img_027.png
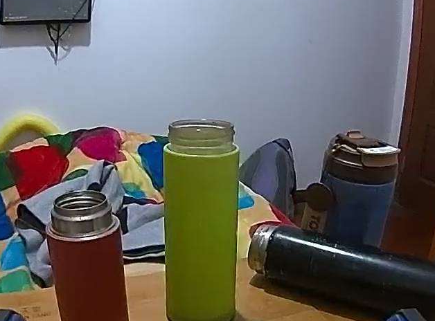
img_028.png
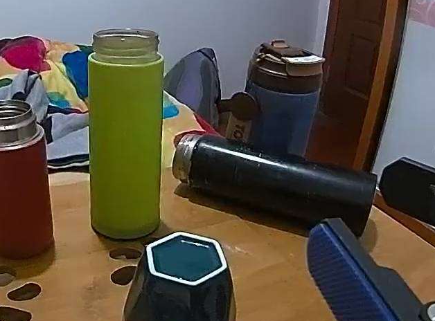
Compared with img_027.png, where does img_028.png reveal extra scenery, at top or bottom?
bottom
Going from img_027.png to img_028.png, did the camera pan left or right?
right
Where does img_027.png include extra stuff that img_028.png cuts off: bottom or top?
top
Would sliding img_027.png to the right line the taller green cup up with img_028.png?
no
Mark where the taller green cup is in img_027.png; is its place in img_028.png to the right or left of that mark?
left
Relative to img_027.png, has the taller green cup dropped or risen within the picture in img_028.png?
risen
